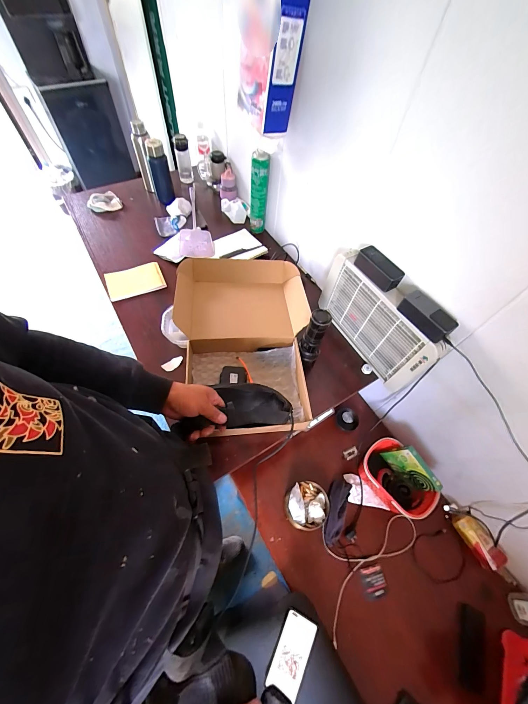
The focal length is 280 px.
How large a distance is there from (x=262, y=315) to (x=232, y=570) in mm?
997

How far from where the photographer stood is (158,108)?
6.769 feet

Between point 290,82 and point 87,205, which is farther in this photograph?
point 87,205

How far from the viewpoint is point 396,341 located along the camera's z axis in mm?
802

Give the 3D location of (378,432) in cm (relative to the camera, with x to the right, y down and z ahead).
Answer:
(41.4, 29.2, 101.6)

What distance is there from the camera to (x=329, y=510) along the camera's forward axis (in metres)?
0.890

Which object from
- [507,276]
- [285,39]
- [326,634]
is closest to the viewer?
[285,39]

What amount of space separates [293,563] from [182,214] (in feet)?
4.378

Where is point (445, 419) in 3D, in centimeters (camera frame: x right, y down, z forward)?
(53.6, 19.9, 82.9)

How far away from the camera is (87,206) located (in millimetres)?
1209

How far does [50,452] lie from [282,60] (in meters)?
0.983

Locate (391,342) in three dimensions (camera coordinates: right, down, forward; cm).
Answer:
(36.9, -2.8, 81.4)

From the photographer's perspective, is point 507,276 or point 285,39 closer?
point 285,39

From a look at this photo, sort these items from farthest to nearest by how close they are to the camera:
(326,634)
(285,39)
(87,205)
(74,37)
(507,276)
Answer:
1. (74,37)
2. (87,205)
3. (507,276)
4. (326,634)
5. (285,39)

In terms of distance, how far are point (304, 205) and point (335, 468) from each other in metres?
1.081

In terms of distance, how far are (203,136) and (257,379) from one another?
45.21 inches

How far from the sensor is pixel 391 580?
840 mm

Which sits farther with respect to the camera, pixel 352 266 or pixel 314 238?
pixel 314 238

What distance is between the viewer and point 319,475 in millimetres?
988

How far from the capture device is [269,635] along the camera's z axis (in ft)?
2.307

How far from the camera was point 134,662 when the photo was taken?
0.242 meters

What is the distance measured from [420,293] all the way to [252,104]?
69.1cm

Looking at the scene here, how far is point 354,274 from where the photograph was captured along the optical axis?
0.831 meters
